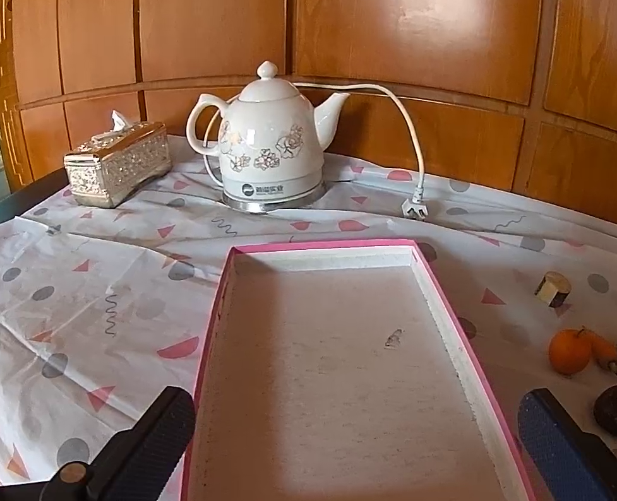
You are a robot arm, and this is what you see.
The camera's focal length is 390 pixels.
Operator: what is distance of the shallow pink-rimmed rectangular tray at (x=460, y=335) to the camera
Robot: ~10.5 inches
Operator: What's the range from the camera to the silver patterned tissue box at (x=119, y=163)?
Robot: ~22.4 inches
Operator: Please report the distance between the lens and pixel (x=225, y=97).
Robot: ~26.7 inches
